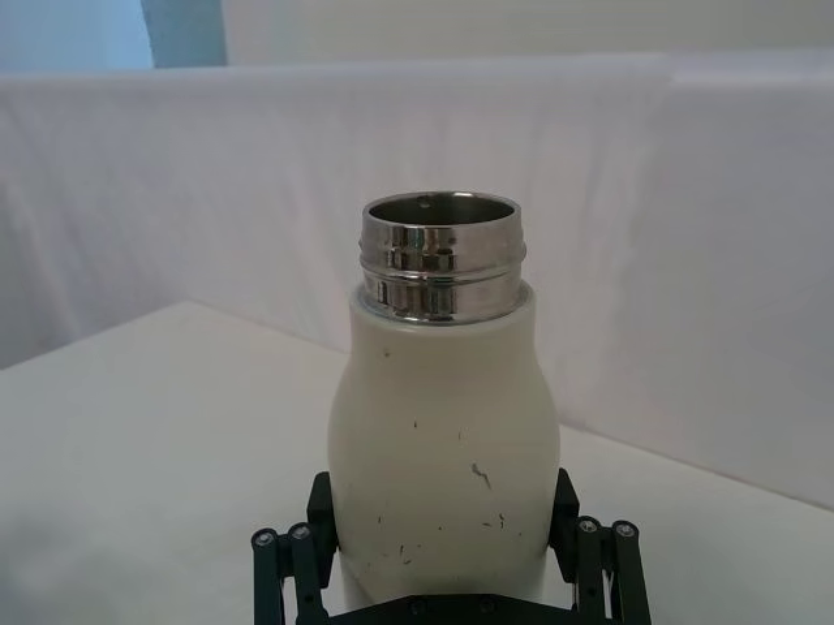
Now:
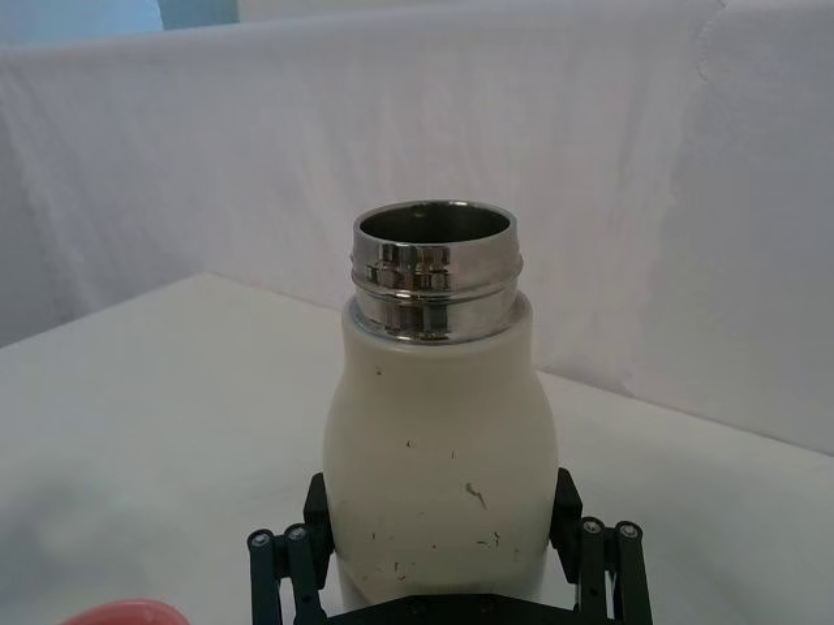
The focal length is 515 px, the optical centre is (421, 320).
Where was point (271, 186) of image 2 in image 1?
[256, 220]
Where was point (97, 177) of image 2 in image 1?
[81, 204]
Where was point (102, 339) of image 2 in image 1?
[83, 368]
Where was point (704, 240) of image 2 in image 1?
[666, 286]
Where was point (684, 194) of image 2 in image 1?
[647, 243]
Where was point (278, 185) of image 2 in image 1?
[262, 219]
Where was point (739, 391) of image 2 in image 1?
[701, 427]
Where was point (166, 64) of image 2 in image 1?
[155, 100]
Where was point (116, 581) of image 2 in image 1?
[95, 620]
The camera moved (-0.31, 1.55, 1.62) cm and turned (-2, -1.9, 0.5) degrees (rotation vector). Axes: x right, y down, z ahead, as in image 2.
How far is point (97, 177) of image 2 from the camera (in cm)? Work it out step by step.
Match in image 1: (81, 204)
Lens distortion: small
Without the rotation = (81, 204) rotated by (2, 1.9, -0.5) degrees = (101, 190)
Shift in y = 190 - 177 = 13 px
Pixels from centre = 190 - 320 = -130 px
Depth = (focal length * move down - pixels from centre * move ahead) / shift = (515 * 1.55 - (-130) * 1.62) / 13 = (798.25 - (-210.6)) / 13 = 1008.85 / 13 = 77.6 cm
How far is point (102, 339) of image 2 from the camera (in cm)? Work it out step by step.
Match in image 1: (83, 368)
Lens distortion: small
Without the rotation = (83, 368) rotated by (2, 1.9, -0.5) degrees = (108, 352)
Shift in y = 352 - 339 = 13 px
Pixels from centre = 352 - 320 = 32 px
Depth = (focal length * move down - pixels from centre * move ahead) / shift = (515 * 1.55 - 32 * 1.62) / 13 = (798.25 - 51.84) / 13 = 746.41 / 13 = 57.4 cm
